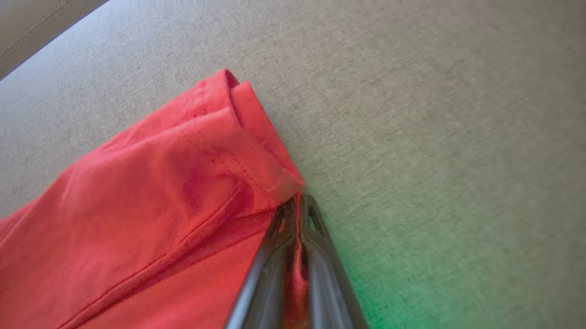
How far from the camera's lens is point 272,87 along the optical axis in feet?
0.391

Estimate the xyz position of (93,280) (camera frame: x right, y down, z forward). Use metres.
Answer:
(-0.098, 0.048, 0.107)

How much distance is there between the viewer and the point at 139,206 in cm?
10.9

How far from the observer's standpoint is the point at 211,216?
0.334 ft

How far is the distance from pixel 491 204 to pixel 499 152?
0.022 m

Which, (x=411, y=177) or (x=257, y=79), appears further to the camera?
(x=257, y=79)

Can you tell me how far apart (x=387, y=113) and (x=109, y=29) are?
8.81 inches

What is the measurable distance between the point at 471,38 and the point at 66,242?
0.757 ft

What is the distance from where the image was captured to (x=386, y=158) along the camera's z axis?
0.324 feet

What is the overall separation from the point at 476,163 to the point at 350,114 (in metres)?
0.056

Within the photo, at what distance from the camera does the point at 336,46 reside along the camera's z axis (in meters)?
0.118

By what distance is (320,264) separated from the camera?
0.066 meters

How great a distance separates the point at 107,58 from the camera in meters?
0.159

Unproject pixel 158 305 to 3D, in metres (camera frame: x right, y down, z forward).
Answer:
(-0.063, 0.058, 0.104)

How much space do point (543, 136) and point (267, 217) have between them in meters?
0.122

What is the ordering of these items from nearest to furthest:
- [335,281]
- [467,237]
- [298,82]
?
[335,281] < [467,237] < [298,82]

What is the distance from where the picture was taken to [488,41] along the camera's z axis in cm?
10.3

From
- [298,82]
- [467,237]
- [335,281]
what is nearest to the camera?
[335,281]

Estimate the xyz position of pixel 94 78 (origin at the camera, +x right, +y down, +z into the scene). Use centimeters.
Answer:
(-14.1, -7.4, 15.5)

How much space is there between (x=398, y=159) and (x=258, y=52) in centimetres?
9.6

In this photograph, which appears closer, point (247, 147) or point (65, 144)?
point (247, 147)

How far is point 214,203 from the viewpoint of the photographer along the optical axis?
0.338 ft
